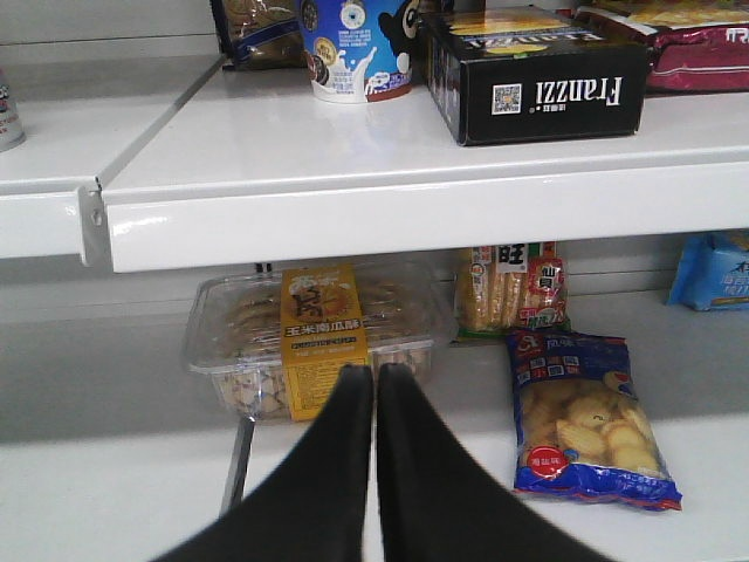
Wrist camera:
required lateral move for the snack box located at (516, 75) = right
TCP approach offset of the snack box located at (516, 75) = 0.170 m
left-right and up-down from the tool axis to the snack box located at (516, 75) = right: 0.065 m; up: 0.057 m
